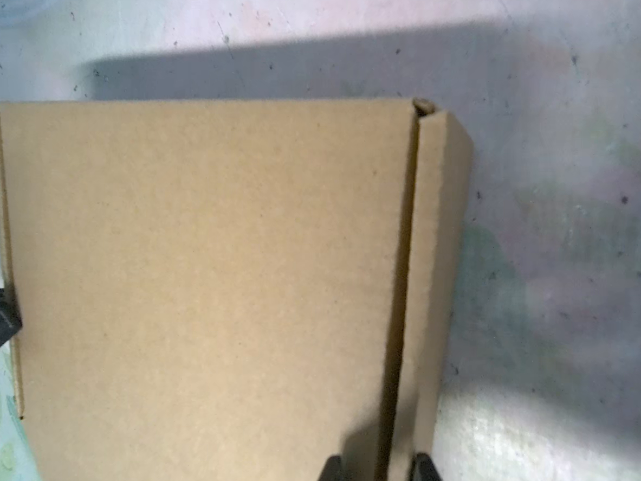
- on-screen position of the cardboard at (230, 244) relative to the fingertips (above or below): Above
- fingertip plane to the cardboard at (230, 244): 3.6 centimetres
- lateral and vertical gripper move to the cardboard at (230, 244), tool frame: Left: 4.1 centimetres and up: 4.4 centimetres
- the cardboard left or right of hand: Left
